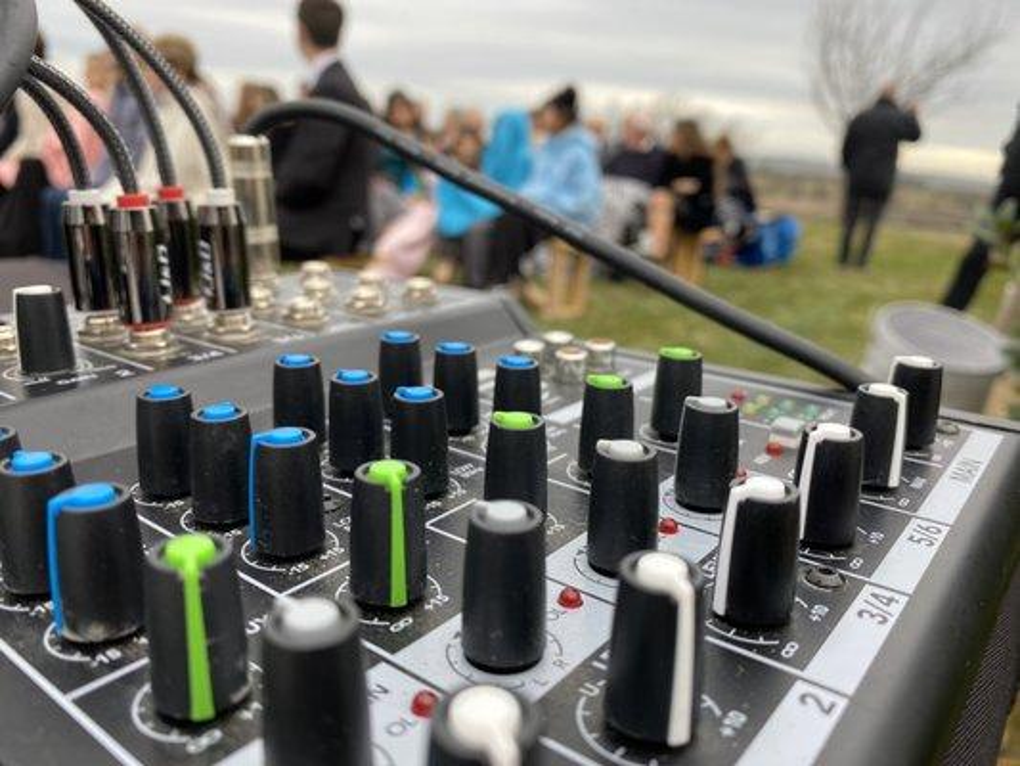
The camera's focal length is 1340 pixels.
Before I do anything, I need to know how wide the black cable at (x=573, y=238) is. Something like 0.6 centimetres.
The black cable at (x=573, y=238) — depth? 43.9 centimetres from the camera.
